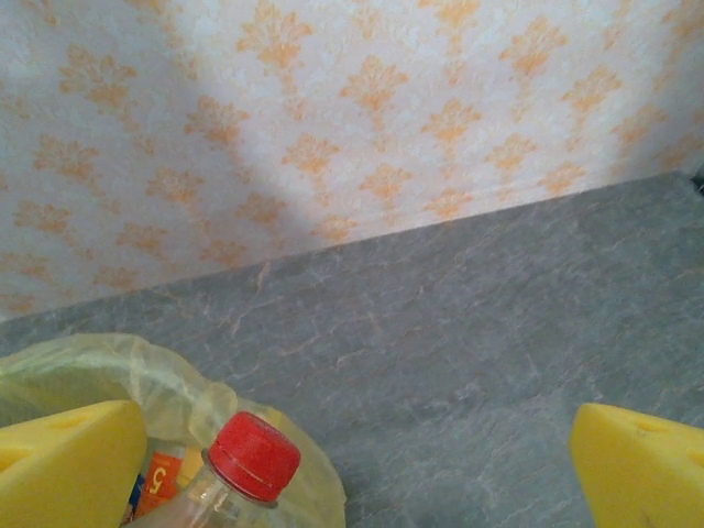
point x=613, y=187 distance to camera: 22 in.
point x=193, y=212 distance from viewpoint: 19 in.
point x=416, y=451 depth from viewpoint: 17 in.
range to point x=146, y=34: 12 in.
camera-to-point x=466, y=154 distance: 18 in.
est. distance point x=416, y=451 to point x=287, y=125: 13 in.
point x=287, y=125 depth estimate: 16 in.
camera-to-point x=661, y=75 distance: 16 in.
